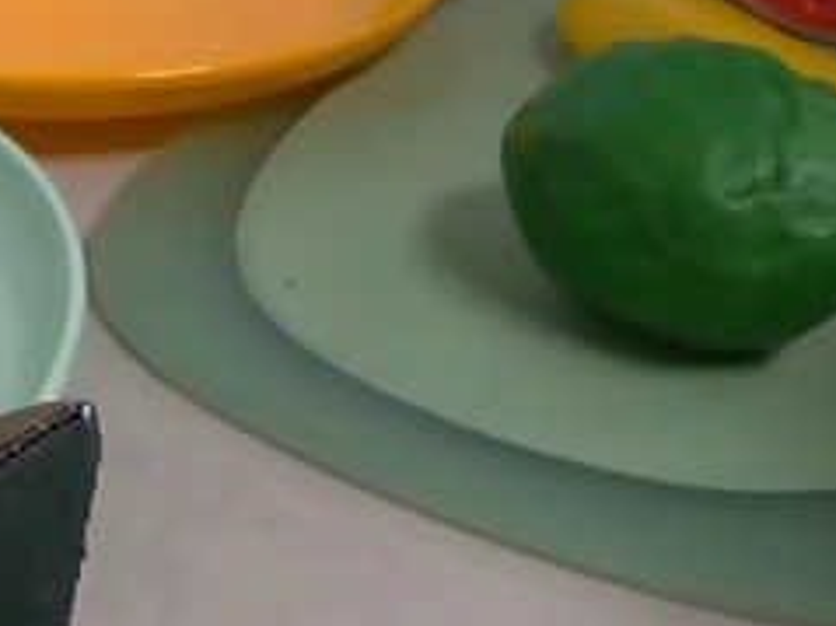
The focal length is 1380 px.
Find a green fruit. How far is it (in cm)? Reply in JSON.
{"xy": [711, 197], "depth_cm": 22.0}
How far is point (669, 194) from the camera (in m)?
0.22
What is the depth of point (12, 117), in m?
0.28
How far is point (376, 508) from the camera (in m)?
0.21
